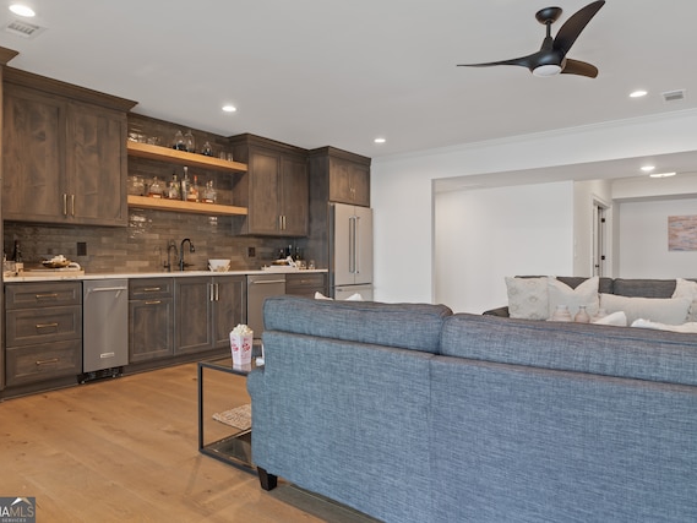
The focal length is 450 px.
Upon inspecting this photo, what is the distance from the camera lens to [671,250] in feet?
28.1

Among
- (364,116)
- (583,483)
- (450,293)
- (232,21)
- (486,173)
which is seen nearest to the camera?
(583,483)

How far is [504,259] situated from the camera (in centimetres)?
689

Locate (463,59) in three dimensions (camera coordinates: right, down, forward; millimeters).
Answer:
(851, -1494, 3352)

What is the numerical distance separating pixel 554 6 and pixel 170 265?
4.20 m

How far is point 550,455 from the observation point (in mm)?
1268

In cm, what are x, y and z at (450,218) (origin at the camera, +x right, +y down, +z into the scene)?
(166, -70, 742)

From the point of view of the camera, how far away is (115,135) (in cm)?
415

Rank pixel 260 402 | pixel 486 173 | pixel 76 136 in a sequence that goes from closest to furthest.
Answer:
pixel 260 402 → pixel 76 136 → pixel 486 173

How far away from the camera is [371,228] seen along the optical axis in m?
6.68

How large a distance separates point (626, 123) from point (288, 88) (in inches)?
141

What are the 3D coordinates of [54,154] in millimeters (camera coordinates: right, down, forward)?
(-2440, -884, 3769)

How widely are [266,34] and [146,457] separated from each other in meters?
2.64

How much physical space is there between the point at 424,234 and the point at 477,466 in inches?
196

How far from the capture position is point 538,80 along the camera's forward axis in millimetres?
3727

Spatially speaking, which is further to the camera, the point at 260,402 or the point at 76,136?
the point at 76,136

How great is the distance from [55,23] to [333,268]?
156 inches

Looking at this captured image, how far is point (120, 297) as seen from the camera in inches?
156

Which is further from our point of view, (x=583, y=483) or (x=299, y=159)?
(x=299, y=159)

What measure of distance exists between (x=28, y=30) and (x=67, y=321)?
2.11 metres

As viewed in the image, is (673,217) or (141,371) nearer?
(141,371)

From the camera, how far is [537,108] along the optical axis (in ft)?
14.5

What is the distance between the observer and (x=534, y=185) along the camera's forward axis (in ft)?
21.5
